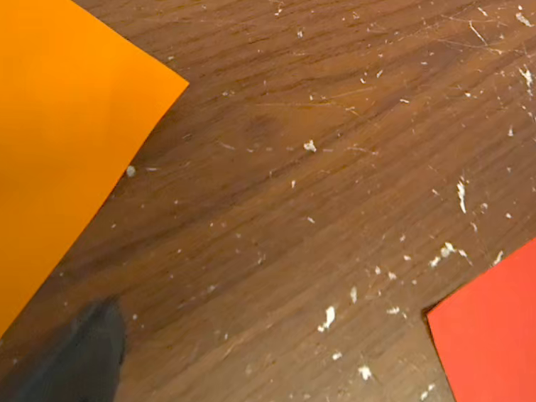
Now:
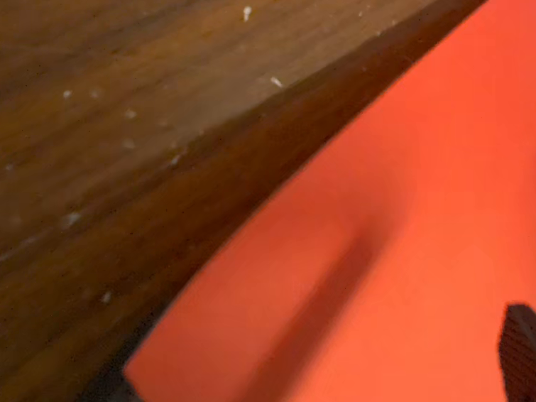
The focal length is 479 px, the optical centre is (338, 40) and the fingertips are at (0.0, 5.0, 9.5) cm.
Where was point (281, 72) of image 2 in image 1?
[313, 214]
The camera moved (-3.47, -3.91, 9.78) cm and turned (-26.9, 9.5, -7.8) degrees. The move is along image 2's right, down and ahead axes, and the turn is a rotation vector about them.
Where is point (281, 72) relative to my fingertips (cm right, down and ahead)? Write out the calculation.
Match in image 1: (313, 214)
Lens distortion: small, but non-square pixels can throw off triangulation
Estimated depth ≈ 10.5 cm
Right of the camera = (x - centre x) * depth / focal length = (281 - 338) * 10.5 / 479 = -1.2 cm
Down from the camera = (y - centre y) * depth / focal length = (72 - 40) * 10.5 / 479 = 0.7 cm
Offset = (right, down, depth) - fingertips = (-1.2, 0.7, 10.5) - (0.0, 5.0, 9.5) = (-1.2, -4.3, 1.0) cm
Would the fingertips close on that exact spot? no
